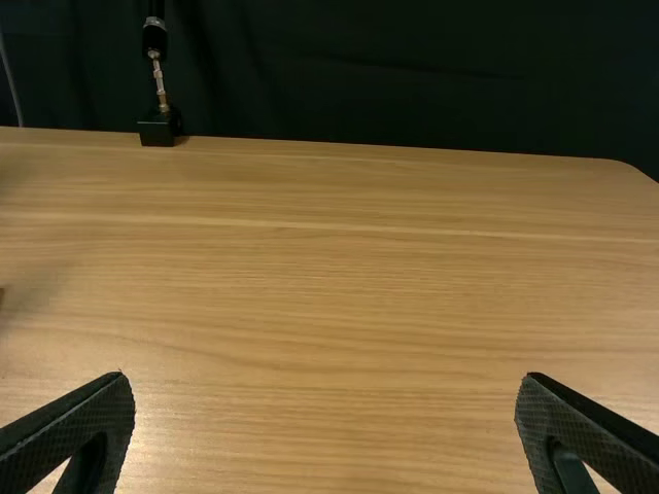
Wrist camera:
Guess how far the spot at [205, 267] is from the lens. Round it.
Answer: 36 centimeters
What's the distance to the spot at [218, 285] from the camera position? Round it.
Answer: 34 centimeters
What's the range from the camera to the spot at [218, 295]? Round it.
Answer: 33 centimeters
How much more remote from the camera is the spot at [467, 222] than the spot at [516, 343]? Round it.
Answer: 14 centimeters
